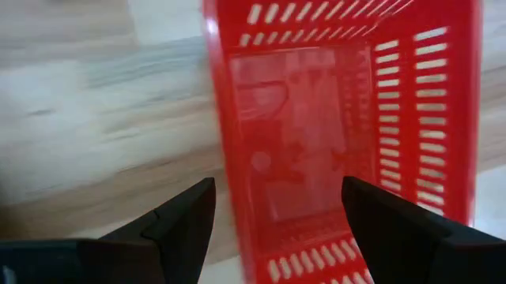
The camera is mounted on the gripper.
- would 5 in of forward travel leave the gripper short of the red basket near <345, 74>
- no
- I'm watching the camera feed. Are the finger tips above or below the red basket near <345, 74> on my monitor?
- In the picture, the finger tips are below the red basket near <345, 74>.
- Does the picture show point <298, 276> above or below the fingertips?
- Point <298, 276> appears below the fingertips in the picture.
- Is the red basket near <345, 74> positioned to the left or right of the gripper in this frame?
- For the red basket near <345, 74>, it's right.
